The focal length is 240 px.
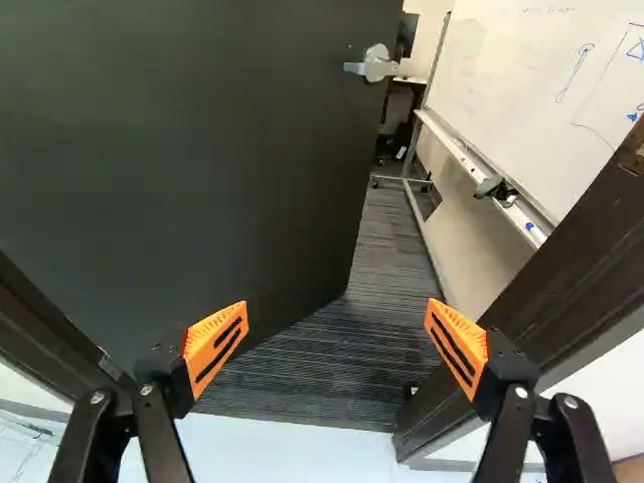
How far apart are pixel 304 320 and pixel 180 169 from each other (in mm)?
860

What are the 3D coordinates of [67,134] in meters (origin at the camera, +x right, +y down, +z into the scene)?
(-0.411, -0.185, 0.361)

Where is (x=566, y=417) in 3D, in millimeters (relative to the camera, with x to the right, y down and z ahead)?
(94, 66, 92)

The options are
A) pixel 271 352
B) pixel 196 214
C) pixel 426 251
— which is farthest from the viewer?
pixel 426 251

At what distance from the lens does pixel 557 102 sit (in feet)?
2.239

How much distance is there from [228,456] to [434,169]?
243.6 cm

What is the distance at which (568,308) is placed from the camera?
0.286 m

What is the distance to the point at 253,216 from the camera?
0.666m

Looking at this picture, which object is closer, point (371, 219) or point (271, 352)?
point (271, 352)

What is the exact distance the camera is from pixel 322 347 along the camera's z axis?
1.073 m

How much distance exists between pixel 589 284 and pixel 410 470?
873 millimetres

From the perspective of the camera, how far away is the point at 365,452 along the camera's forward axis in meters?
0.819

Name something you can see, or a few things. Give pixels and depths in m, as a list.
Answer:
- whiteboard (543,90): 0.737 m
- dark carpet (338,347): 1.080 m
- door (191,151): 0.485 m

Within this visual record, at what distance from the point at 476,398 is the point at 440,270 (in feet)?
4.554

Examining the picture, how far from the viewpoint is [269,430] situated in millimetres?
844

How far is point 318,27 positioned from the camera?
49.5 centimetres

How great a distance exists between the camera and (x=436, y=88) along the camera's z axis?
1.637 m

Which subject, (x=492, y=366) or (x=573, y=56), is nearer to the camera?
(x=492, y=366)
